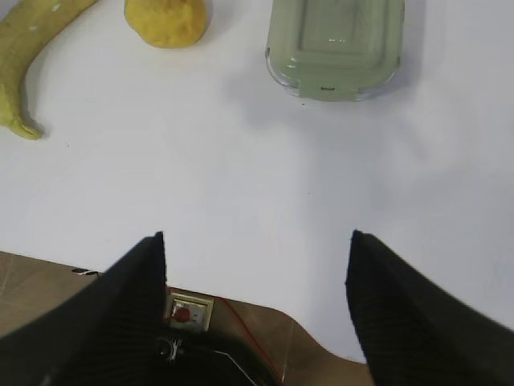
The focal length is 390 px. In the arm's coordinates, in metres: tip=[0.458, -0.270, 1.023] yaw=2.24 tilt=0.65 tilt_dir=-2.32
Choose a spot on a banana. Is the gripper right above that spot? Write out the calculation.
Banana: pixel (27, 57)
Going straight down, the gripper lands at: (279, 264)
Gap right in the picture ~ -0.247 m
Gap up in the picture ~ 0.205 m
Picture right, in the arm's axes = (cos(yaw), sin(yaw)) = (cos(2.24), sin(2.24)) = (-0.620, 0.784)
Picture up, in the arm's axes = (-sin(yaw), cos(yaw)) = (-0.784, -0.620)
Move = gap right * picture right + gap up * picture up = -0.247 * (-0.620, 0.784) + 0.205 * (-0.784, -0.620) = (-0.008, -0.321) m
Target = tip + move = (0.458, -0.270) + (-0.008, -0.321) = (0.450, -0.591) m
Length of the move = sqrt((-0.008)**2 + (-0.321)**2) = 0.321 m
Lined up (within 0.02 m)? 0.321 >= 0.02, so no
